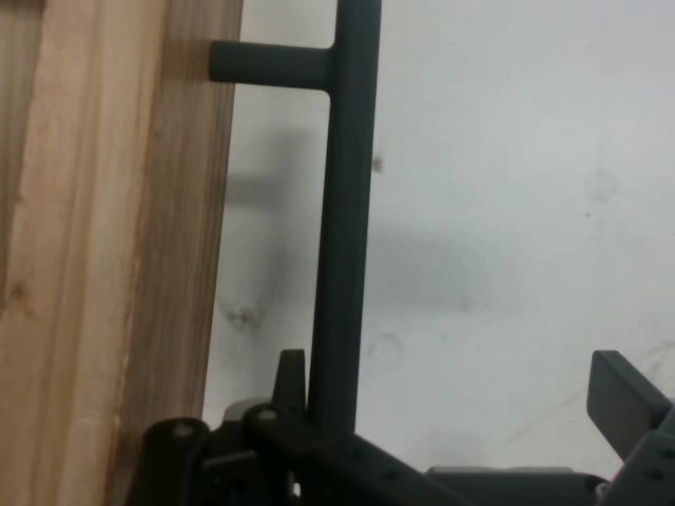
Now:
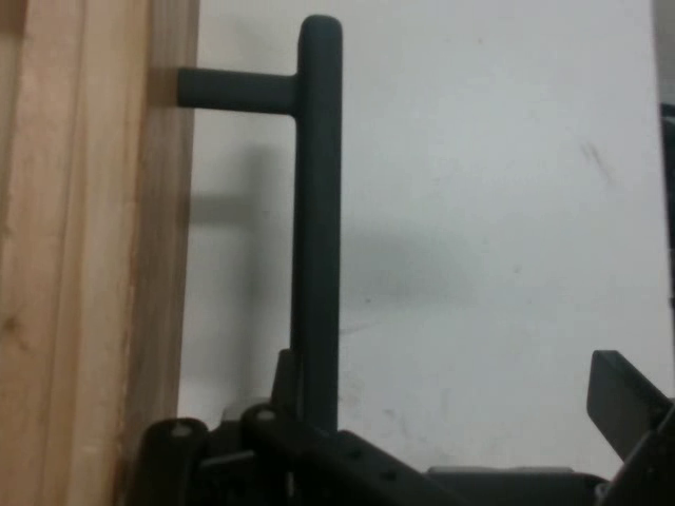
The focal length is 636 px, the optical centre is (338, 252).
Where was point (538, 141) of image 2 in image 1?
out of view
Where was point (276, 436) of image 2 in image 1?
on the gripper
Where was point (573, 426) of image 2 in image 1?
out of view
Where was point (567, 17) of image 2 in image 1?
out of view
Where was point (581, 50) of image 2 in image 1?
out of view
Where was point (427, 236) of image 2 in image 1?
out of view
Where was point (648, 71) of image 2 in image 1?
out of view
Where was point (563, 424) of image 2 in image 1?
out of view
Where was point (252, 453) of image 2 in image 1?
on the gripper
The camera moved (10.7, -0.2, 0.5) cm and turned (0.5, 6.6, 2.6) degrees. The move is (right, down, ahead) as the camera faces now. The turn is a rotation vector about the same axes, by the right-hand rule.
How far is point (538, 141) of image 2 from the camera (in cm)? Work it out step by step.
Same point in image 1: out of view, so can't triangulate
Depth by eye ≈ 30.5 cm
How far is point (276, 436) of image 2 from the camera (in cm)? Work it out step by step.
Same point in image 1: it moves with the camera, so can't triangulate
Depth by eye ≈ 11.9 cm
